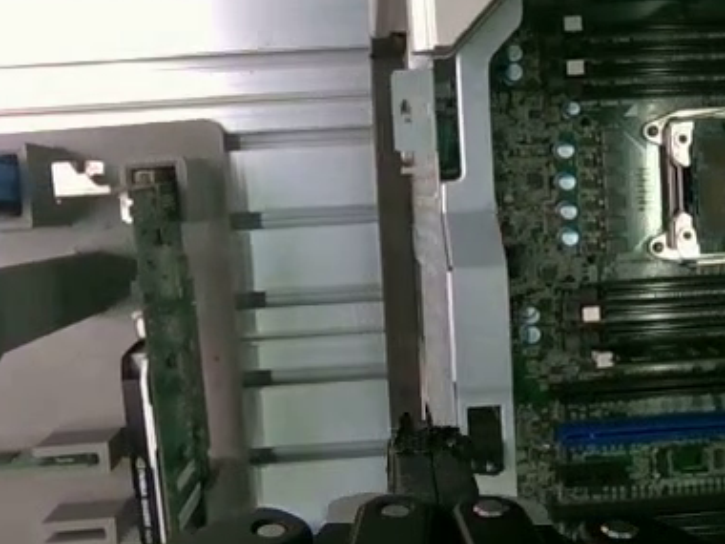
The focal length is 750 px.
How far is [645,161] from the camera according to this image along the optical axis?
1.162 feet

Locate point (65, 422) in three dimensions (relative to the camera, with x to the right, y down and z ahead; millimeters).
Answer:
(-147, 75, 384)

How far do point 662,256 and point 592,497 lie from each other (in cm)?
12.3

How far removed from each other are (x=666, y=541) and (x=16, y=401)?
35.4cm

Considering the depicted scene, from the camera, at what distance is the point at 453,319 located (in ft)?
0.70

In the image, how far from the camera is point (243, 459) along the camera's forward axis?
38.7cm

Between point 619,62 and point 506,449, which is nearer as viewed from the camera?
point 506,449

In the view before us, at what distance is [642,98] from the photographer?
0.35 metres

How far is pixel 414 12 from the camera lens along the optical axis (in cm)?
21.4

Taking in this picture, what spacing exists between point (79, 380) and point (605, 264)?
0.872ft

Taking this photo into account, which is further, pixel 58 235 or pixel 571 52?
pixel 58 235

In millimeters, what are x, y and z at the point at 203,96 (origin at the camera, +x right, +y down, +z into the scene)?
(-79, -88, 373)

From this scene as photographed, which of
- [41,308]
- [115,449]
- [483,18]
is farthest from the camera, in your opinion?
[115,449]

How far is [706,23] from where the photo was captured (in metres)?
0.35

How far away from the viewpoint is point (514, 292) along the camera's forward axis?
0.36 metres

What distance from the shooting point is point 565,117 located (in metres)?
0.35

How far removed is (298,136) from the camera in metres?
0.38

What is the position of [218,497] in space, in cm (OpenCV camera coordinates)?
(-6.7, 10.4, 35.9)

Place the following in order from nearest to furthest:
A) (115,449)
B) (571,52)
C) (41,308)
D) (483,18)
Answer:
(483,18) < (41,308) < (571,52) < (115,449)

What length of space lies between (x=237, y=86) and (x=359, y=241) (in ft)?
0.32

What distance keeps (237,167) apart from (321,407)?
0.423 ft

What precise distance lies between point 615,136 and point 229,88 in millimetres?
190

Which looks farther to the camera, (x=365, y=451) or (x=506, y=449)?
(x=365, y=451)
